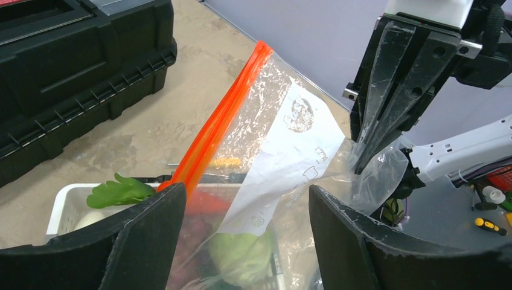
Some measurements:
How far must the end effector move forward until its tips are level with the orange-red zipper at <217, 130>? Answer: Ignoring sideways offset, the orange-red zipper at <217, 130> is ahead of the fingertips along the gripper's axis by 2.0 inches.
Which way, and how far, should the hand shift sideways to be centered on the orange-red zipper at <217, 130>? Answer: Taken left-right from the claw, the orange-red zipper at <217, 130> is located 0.9 inches to the left.
